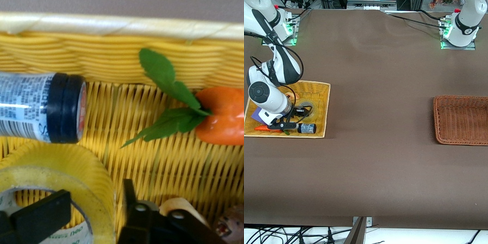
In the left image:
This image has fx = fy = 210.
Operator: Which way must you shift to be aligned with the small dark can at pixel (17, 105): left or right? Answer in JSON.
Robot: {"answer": "left"}
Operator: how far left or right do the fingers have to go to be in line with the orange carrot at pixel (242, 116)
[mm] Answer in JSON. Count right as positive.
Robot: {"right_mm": 94}
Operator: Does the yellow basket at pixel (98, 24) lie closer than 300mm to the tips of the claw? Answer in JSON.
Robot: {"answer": true}
